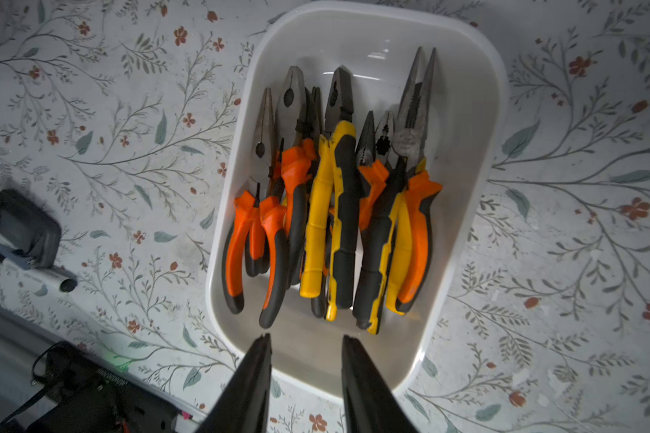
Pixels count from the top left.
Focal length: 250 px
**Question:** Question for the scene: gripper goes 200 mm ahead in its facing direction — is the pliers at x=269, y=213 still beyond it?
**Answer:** No.

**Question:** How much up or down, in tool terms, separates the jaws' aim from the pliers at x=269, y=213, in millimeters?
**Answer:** Up 9 mm.

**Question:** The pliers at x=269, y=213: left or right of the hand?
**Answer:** Left.

